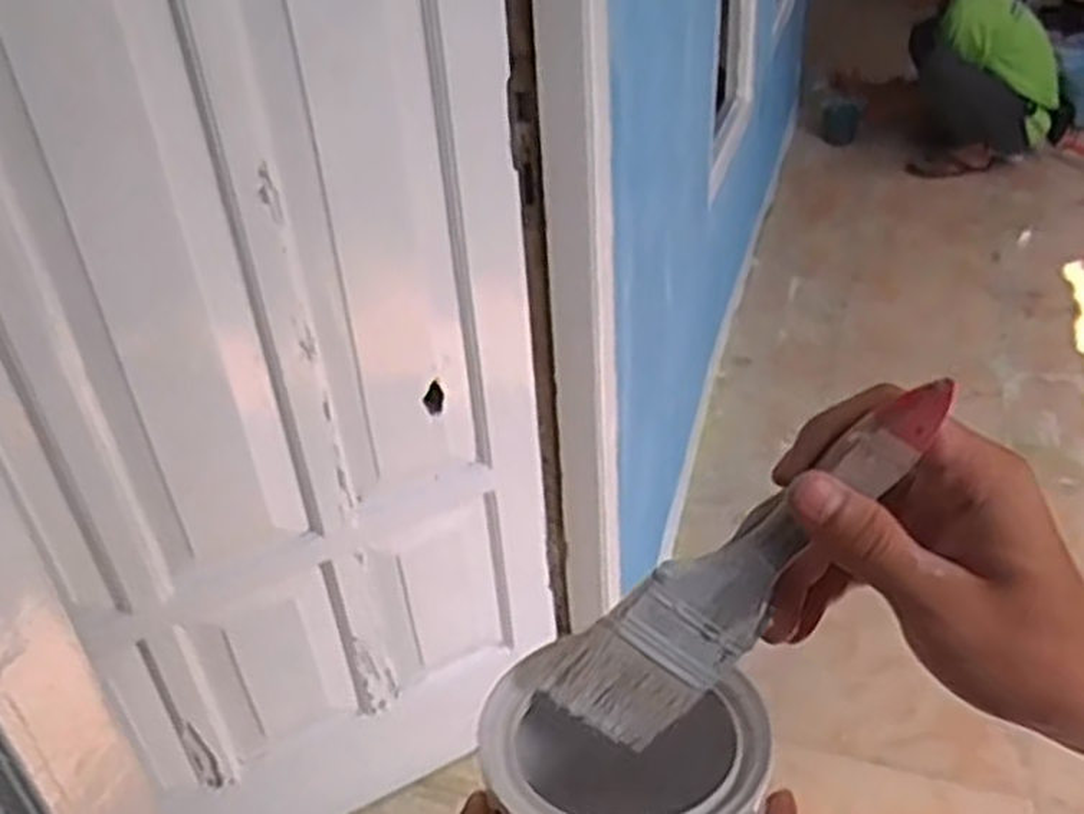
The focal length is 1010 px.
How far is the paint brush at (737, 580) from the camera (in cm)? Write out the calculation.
Edges: (537, 691), (956, 389)
Real span across the line of sight ≈ 18.2 cm
Apparent span = √((956 − 537)² + (691 − 389)²) = 516 px
Distance = focal length × real span / apparent span = 1010 × 18.2 / 516 = 35.6 cm
